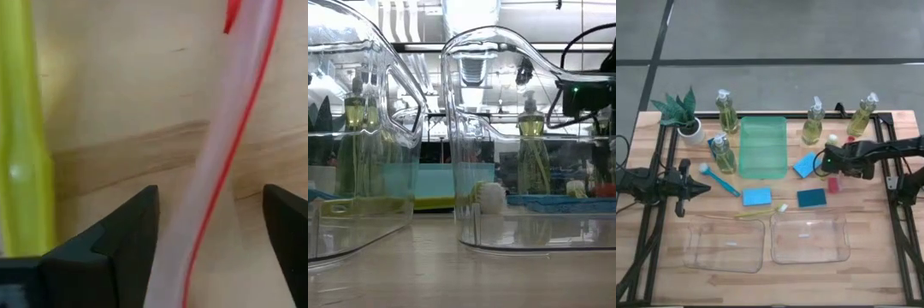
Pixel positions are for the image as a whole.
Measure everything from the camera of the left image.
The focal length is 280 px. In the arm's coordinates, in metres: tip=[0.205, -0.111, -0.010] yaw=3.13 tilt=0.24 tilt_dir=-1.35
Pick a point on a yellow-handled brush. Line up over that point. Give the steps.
Yellow-handled brush: at (15, 128)
Where the gripper would land: (218, 198)
Gap right in the image ≈ -0.069 m
Gap up in the image ≈ 0.028 m
Image right, in the arm's axes = (cos(yaw), sin(yaw)) = (cos(3.13), sin(3.13)) = (-1.000, 0.012)
Image up, in the arm's axes = (-sin(yaw), cos(yaw)) = (-0.012, -1.000)
Move = gap right × image right + gap up × image up = -0.069 × (-1.000, 0.012) + 0.028 × (-0.012, -1.000) = (0.069, -0.029) m
Goal = tip + move = (0.205, -0.111) + (0.069, -0.029) = (0.274, -0.140) m
Distance to move = √(0.069² + (-0.029)²) = 0.075 m
Already lined up (within 0.02 m)? 0.075 ≥ 0.02, so no
